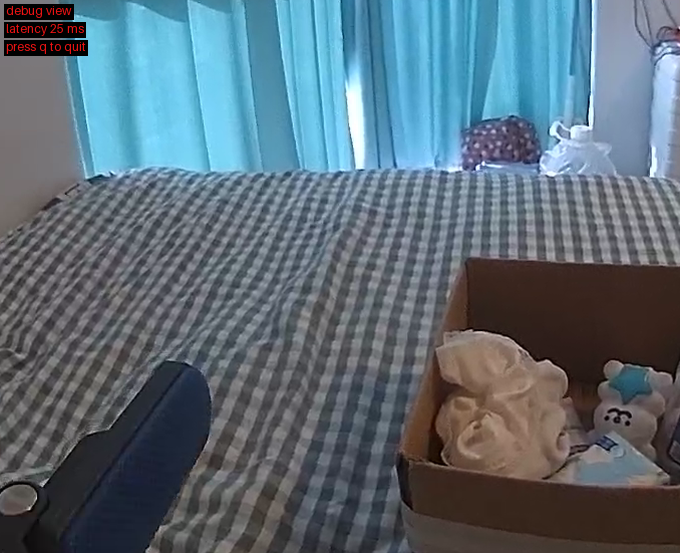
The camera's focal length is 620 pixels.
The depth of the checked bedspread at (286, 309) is 54.8 cm.
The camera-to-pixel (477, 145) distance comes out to 227.6 cm.
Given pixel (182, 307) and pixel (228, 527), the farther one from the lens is pixel (182, 307).
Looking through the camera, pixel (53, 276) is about 64.4 cm away.
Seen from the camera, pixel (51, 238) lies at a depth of 70.5 cm.
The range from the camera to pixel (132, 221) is 74.4 cm.
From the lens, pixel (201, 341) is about 53.1 cm away.
